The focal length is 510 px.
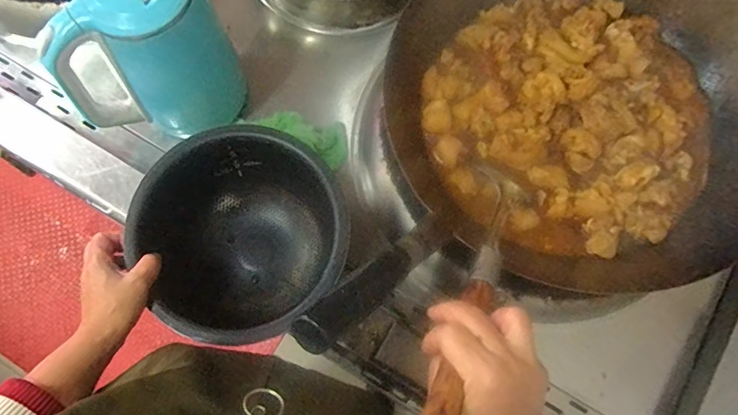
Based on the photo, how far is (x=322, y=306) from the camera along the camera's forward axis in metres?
0.383

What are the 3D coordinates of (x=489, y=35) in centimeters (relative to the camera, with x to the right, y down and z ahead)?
(14.2, -20.6, 63.4)

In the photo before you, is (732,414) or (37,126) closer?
(37,126)

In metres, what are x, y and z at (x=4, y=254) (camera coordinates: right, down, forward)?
(-1.060, 0.138, 1.382)

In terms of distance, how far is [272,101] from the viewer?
2.911 feet

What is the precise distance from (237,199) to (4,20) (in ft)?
1.634

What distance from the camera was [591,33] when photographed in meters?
0.622

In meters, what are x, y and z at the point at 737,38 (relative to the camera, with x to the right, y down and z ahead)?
(0.405, -0.186, 0.609)

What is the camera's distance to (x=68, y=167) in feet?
2.156

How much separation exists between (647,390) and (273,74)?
0.713 m

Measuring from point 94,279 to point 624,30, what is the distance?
644 millimetres

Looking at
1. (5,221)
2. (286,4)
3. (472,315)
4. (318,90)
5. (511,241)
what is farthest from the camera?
(5,221)

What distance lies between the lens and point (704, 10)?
622 mm

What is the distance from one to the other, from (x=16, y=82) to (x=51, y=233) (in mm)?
825

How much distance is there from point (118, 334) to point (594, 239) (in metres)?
0.502

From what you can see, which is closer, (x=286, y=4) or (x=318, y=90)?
(x=286, y=4)

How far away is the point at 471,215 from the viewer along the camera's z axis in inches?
22.78

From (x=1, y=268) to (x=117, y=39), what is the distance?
47.89 inches

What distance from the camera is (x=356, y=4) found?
2.475 feet

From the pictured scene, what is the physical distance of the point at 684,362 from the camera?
66.4cm

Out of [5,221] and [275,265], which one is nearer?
[275,265]

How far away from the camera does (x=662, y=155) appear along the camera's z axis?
61.3 centimetres

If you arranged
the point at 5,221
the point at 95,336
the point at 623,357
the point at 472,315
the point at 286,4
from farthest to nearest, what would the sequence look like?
1. the point at 5,221
2. the point at 286,4
3. the point at 623,357
4. the point at 95,336
5. the point at 472,315
